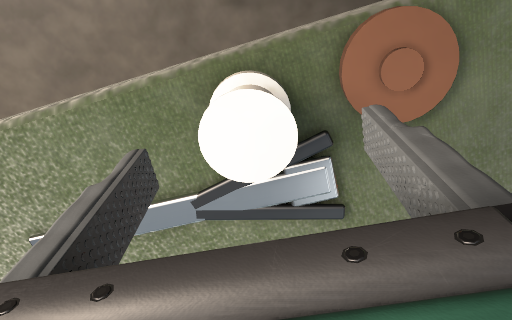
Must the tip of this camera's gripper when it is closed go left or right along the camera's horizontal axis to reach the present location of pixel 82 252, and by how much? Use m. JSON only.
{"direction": "left", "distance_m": 0.057}

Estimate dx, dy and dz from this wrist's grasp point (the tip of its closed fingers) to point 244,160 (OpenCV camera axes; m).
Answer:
(-0.009, 0.006, 0.093)

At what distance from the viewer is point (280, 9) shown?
0.982m

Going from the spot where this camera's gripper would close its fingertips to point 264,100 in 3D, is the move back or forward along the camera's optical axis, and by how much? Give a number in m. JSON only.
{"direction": "forward", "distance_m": 0.073}

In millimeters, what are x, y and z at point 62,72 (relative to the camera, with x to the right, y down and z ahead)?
(-573, -259, 1057)

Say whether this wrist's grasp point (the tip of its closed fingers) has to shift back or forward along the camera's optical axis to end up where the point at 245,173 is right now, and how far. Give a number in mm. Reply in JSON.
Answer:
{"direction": "forward", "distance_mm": 98}

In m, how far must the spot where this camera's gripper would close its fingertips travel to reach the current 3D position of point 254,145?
0.088

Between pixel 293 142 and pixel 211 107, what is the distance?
0.220ft

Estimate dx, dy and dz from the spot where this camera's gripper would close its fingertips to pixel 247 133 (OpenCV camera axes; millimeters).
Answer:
(-6, -14, 84)

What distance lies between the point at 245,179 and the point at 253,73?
0.313ft

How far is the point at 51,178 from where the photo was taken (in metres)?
0.368

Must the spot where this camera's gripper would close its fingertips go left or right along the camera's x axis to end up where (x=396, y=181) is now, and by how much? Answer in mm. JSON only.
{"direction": "right", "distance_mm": 54}

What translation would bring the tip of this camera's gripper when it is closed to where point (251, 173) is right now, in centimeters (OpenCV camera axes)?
(-0.3, 1.6, 9.8)

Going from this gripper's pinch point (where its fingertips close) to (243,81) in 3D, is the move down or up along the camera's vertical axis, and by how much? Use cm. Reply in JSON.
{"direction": "up", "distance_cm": 6.3}

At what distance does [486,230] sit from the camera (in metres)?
0.066

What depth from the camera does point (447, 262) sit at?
61mm

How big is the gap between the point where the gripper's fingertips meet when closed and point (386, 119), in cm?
6.6

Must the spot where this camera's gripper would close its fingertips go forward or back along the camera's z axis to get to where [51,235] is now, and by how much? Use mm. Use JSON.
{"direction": "back", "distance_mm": 66}

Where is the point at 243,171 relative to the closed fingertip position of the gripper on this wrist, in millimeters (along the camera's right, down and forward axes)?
(-10, 15, 97)

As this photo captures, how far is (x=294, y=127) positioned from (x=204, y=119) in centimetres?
6.7
